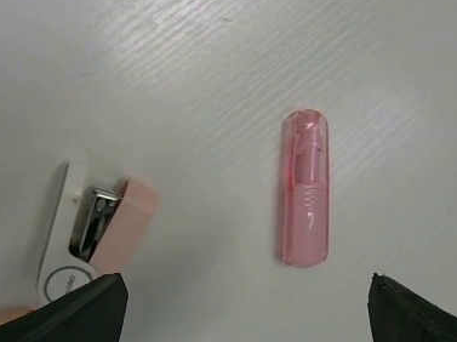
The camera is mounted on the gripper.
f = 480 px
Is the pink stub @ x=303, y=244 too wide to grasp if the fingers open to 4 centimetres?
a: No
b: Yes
a
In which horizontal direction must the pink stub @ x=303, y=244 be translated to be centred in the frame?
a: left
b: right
a
